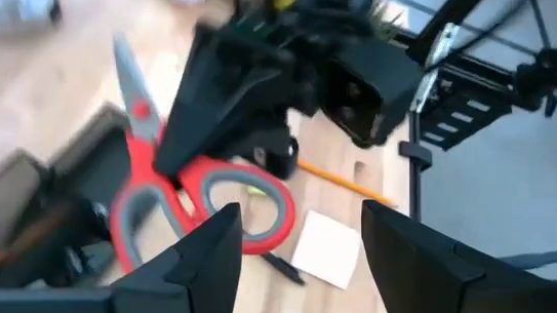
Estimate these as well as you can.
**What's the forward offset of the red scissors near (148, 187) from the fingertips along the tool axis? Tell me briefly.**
The approach-axis offset between the TCP and the red scissors near (148, 187) is 4.7 cm.

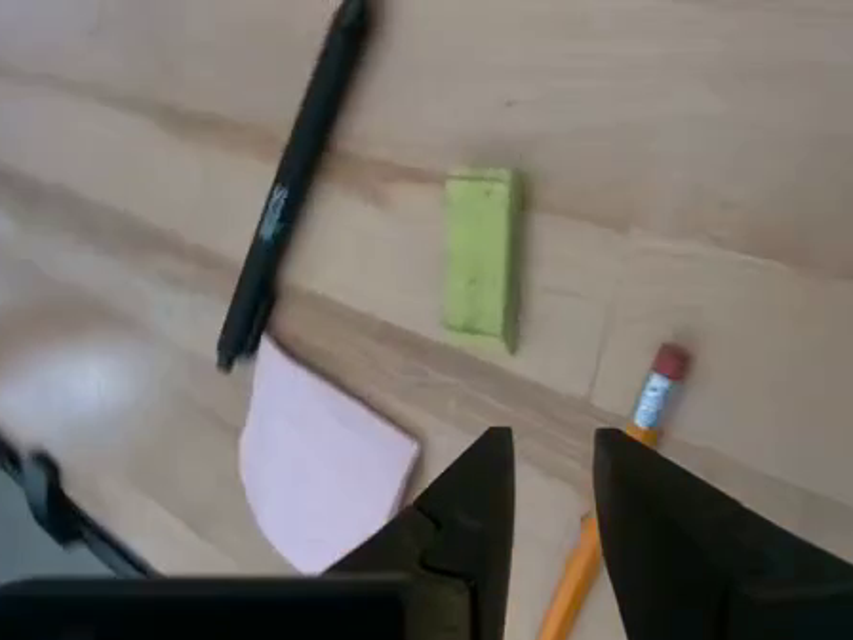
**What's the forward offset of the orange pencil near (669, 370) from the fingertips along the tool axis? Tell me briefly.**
The approach-axis offset between the TCP and the orange pencil near (669, 370) is 3.9 cm.

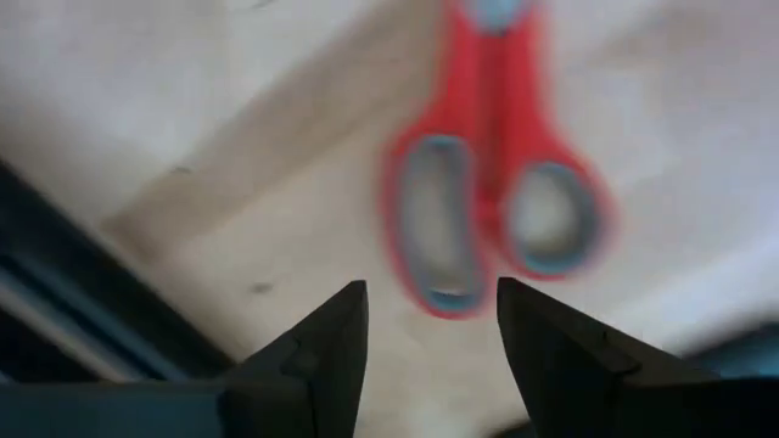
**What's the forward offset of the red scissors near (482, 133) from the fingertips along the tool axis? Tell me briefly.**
The approach-axis offset between the TCP and the red scissors near (482, 133) is 3.0 cm.

